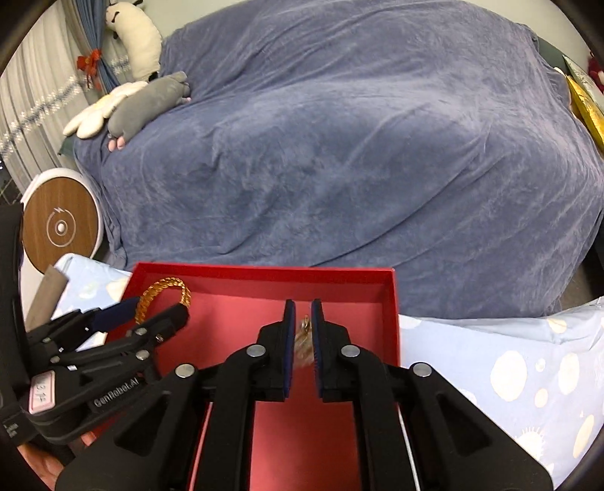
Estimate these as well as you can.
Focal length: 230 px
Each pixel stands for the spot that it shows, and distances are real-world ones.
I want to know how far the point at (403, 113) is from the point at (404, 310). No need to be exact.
53cm
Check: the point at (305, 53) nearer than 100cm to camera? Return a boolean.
True
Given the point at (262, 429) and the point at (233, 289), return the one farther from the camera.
The point at (233, 289)
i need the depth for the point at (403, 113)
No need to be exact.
43cm
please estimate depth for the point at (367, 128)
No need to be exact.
45cm
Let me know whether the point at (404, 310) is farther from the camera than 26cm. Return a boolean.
True
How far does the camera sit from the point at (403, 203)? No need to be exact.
50cm
